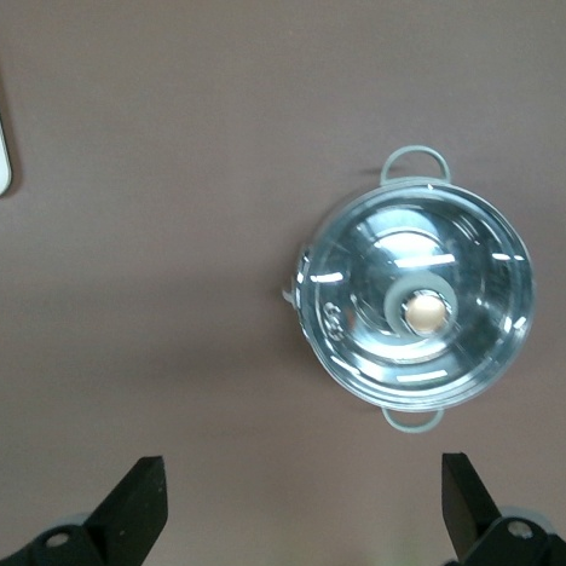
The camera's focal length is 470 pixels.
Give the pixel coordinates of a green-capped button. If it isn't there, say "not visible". not visible
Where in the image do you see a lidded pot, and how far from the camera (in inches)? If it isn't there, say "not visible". column 415, row 309, 17.0 inches
